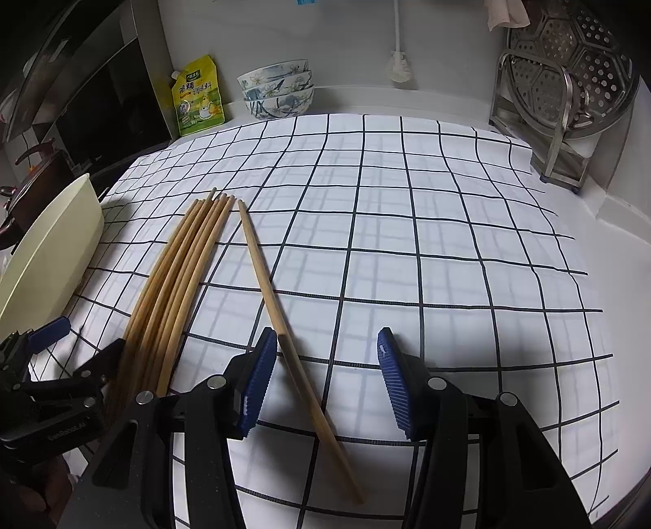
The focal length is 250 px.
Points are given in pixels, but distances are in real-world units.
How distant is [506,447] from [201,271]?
0.642 ft

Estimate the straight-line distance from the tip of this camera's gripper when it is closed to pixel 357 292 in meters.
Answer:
0.037

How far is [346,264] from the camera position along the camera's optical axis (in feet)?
0.529

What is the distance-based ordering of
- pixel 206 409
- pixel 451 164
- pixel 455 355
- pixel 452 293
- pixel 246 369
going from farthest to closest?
pixel 451 164 > pixel 452 293 > pixel 455 355 > pixel 246 369 > pixel 206 409

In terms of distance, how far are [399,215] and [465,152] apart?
0.523 ft

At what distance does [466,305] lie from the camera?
13.3 centimetres

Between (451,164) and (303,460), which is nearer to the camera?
(303,460)

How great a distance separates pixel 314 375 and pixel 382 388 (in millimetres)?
35

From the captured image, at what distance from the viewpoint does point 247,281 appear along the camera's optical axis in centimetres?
16.1

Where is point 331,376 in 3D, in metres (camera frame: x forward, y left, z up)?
(0.119, -0.003, -0.050)

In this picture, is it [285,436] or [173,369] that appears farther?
[173,369]

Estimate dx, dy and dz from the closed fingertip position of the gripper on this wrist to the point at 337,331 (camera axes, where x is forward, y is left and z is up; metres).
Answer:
(0.005, -0.004, 0.007)

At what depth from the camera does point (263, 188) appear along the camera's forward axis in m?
0.228

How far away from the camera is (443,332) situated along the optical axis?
0.411 ft

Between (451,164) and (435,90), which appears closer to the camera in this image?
(451,164)

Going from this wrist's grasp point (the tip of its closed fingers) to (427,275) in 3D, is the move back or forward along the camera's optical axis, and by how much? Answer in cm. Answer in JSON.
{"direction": "forward", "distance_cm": 2.0}

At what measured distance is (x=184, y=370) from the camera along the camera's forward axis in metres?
0.125

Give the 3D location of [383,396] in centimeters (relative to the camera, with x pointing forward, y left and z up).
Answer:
(11.0, -2.8, -5.8)

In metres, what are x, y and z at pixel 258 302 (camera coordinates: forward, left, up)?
(0.150, 0.042, -0.015)

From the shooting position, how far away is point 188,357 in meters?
0.131

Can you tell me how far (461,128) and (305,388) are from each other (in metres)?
0.318

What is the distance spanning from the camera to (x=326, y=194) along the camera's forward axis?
21.0cm

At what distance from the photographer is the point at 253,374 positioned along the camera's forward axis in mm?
82

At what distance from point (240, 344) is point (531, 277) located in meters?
0.200

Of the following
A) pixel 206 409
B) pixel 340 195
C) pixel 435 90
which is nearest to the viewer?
pixel 206 409

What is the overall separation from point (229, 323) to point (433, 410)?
0.121 metres

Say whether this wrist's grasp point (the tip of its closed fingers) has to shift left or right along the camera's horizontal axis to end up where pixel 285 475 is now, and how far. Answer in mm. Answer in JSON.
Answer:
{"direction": "left", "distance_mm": 20}
